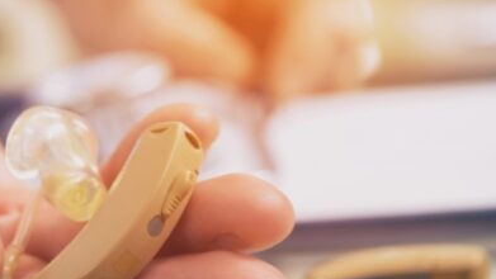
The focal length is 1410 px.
Quick one: depth of the beige hearing aid located at (108, 214) (millimetres)?
=> About 240 mm.
Camera distance of the clear ear mold (millimetres)?
=> About 262 mm.
How far away does pixel (80, 256) sit from the point where this was shot (millimetres)?
=> About 238 mm.
Looking at this photo, what's the depth of pixel (57, 225) (millimetres)?
=> About 273 mm.
Pixel (146, 220) is how far from the camera (millimetres)?
=> About 235 mm.
Is pixel (69, 157) nearer than 400 mm to the camera or not? (Y/N)
=> Y.
Distance of pixel (146, 220) relative to the beige hearing aid located at (108, 214) (millimetres)?
=> About 8 mm.
How far would I have to move to get from pixel (80, 256) to pixel (69, 157) in a straight line (millimetres)?
=> About 31 mm.
